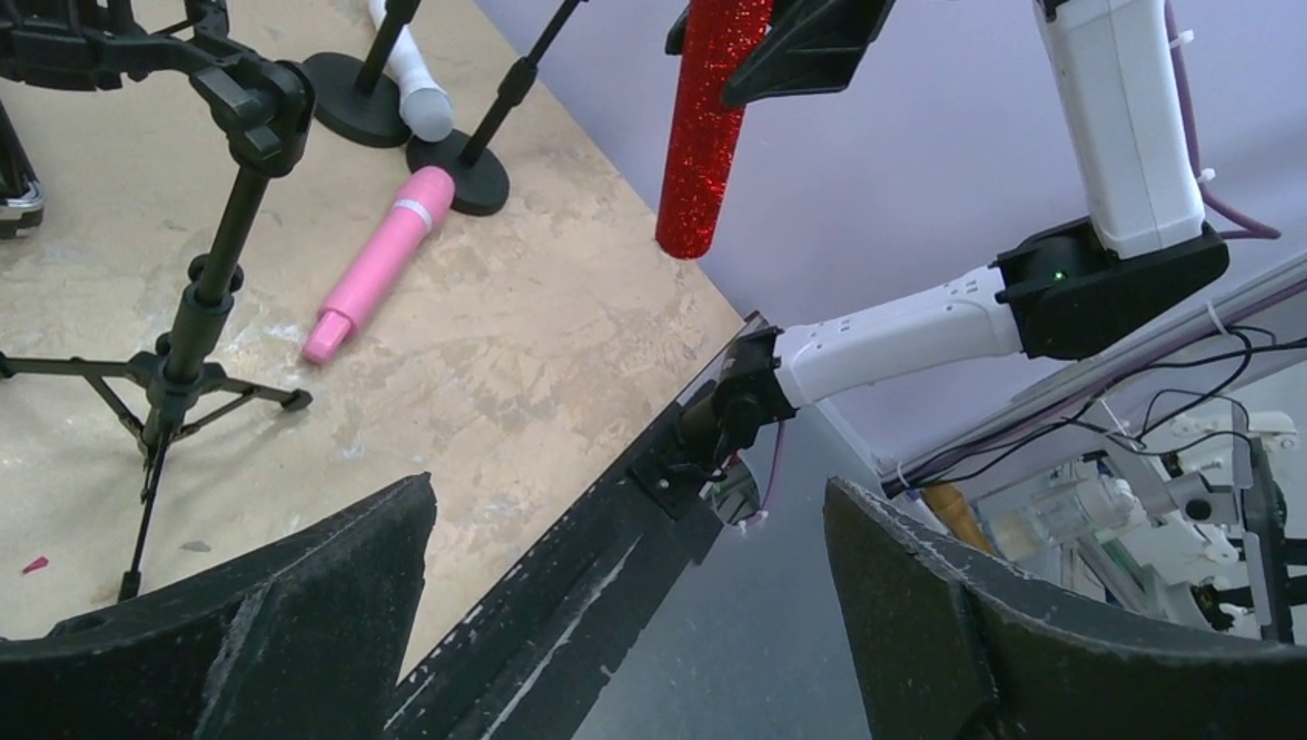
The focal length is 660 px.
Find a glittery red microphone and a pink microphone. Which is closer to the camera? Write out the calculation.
Glittery red microphone: at (678, 232), depth ≈ 41.6 cm
Pink microphone: at (424, 196), depth ≈ 59.4 cm
Compare the depths: 41.6 < 59.4
Closer to the camera: glittery red microphone
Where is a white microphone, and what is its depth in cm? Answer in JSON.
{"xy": [424, 99], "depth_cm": 62.7}
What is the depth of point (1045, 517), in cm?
97.3
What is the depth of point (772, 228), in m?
0.870
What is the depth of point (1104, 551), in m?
1.262
